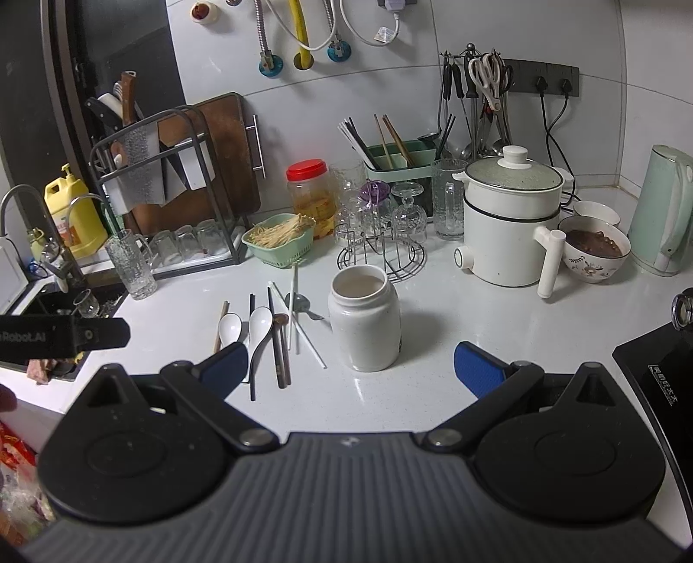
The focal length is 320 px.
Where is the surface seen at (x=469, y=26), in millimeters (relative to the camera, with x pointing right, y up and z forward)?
(271, 548, 544)

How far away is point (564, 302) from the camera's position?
43.4cm

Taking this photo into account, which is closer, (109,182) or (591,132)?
(109,182)

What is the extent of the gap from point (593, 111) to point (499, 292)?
0.67 m

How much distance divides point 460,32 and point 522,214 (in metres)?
0.48

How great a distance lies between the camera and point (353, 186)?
640mm

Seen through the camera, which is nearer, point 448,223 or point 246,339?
point 246,339

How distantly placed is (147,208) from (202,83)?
0.34 m

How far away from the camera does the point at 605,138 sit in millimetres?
672

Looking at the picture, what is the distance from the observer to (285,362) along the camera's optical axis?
43.7cm

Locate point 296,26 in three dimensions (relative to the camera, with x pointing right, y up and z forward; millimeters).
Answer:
(-110, 483, 506)

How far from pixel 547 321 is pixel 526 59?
0.63 meters

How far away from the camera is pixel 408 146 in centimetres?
70.9

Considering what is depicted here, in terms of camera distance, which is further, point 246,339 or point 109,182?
point 109,182

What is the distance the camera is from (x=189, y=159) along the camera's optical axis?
1.827 feet

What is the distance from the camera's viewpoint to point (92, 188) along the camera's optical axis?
0.83 m

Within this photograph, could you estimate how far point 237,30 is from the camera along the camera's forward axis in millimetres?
540
